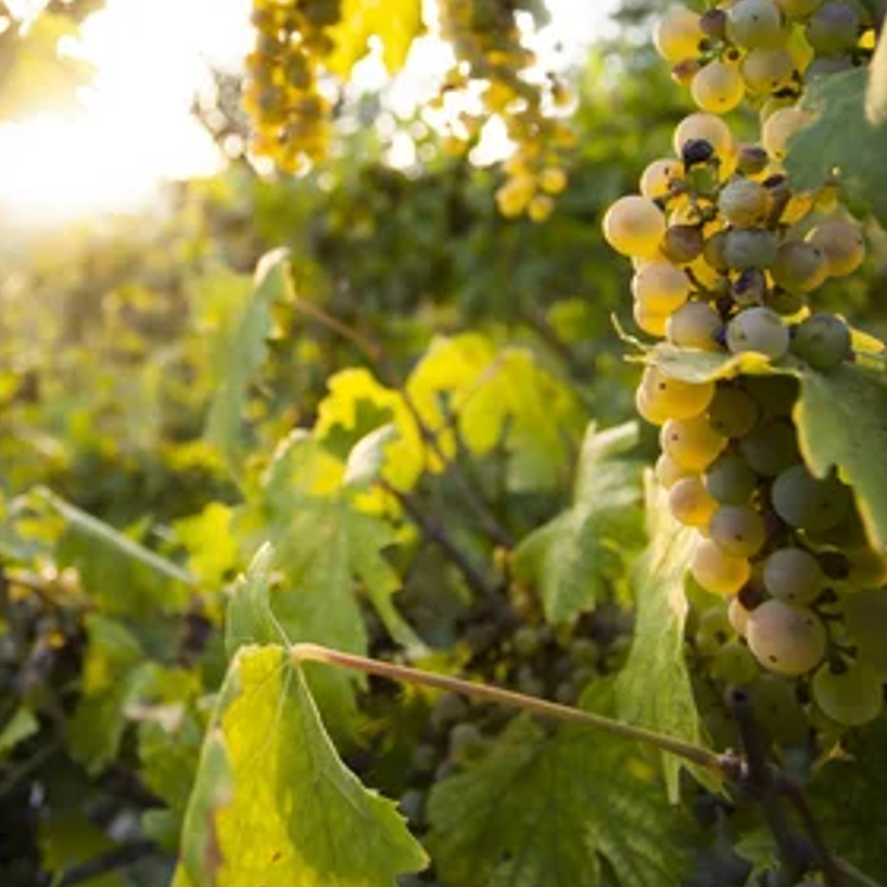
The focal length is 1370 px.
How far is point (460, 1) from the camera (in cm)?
62.0
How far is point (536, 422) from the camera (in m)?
0.75
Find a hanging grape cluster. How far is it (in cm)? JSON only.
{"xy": [505, 58], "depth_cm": 61.2}
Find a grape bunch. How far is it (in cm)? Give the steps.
Location: (749, 438)
Opposite edges: (698, 115), (806, 736)
Span in the image = √((806 - 698)² + (736 - 115)²) = 630 px
True span ≈ 14.7 cm
Distance = focal length · true span / span in the image = 1370 · 14.7 / 630 = 32.0 cm
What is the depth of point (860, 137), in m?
0.28
